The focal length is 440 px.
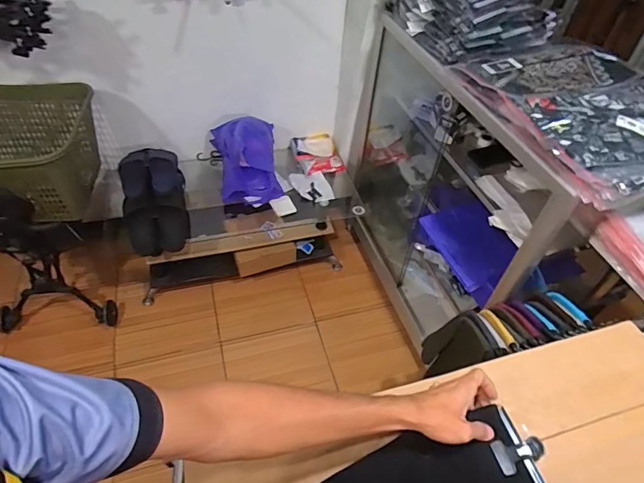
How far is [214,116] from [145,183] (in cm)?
40.7

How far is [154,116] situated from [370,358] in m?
1.259

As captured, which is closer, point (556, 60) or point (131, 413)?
point (131, 413)

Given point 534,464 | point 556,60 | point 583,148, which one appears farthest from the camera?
point 556,60

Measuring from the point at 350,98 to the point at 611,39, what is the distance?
1.292 m

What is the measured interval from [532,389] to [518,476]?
138 millimetres

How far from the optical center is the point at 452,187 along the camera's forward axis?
154.5cm

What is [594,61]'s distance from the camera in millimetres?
1101

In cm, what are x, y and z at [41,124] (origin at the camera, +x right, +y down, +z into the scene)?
(-98.6, -41.0, 154.1)

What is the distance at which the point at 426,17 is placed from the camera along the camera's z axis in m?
1.233

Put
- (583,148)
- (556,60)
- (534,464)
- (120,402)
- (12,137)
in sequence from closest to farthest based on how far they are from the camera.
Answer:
(120,402), (534,464), (583,148), (556,60), (12,137)

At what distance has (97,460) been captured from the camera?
31.5 centimetres

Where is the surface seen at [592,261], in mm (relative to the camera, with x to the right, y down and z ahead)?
(814, 61, 1322)

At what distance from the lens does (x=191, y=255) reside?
170.6cm

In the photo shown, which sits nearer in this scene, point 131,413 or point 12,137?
point 131,413

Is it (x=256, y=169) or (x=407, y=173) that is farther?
(x=407, y=173)

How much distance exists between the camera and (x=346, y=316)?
6.136 ft

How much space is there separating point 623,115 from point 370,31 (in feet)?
3.008

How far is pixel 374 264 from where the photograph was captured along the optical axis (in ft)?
6.597

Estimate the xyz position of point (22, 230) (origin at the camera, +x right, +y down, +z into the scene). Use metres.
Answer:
(-0.973, -0.036, 1.425)

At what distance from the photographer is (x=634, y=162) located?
34.22 inches

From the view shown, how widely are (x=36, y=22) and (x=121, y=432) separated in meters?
1.283

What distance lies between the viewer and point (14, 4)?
3.857 feet
